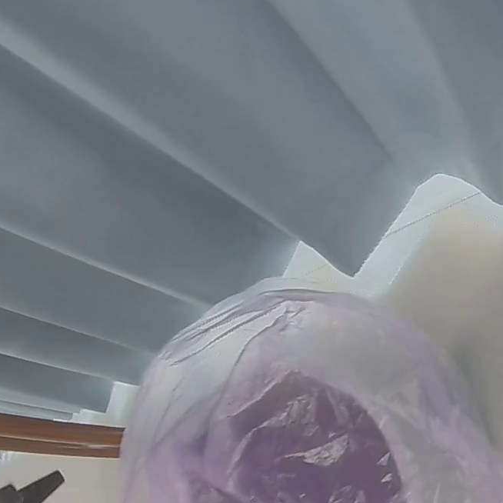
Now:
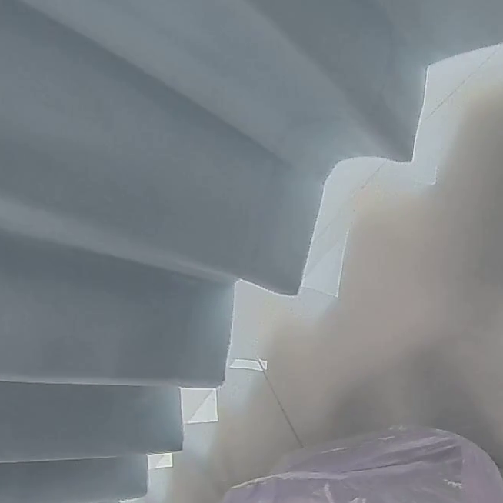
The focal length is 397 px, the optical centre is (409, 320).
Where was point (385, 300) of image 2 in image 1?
[427, 317]
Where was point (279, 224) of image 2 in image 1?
[361, 211]
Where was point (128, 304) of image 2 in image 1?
[199, 225]
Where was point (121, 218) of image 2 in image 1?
[223, 160]
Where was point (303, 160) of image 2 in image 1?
[405, 161]
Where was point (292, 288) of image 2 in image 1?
[350, 270]
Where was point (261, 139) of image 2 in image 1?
[376, 130]
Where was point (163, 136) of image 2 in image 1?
[288, 98]
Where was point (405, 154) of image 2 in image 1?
[500, 196]
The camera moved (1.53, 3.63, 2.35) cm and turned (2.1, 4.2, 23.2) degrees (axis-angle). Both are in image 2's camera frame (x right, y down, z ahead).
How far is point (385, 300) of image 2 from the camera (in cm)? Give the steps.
Match in image 1: (427, 317)
Lens distortion: small
Corrected for the turn = (427, 317) rotated by (-2.1, -4.2, -23.2) degrees = (399, 330)
Disparity in y = 330 - 300 = 30 px
Pixels from centre = 330 - 320 = 10 px
Depth = (focal length * move down - pixels from centre * move ahead) / disparity = (397 * 3.63 - 10 * 2.35) / 30 = (1441.11 - 23.5) / 30 = 1417.61 / 30 = 47.3 cm
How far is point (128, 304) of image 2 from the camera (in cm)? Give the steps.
Match in image 1: (199, 225)
Lens distortion: too large to triangulate
Estimated depth ≈ 41.0 cm
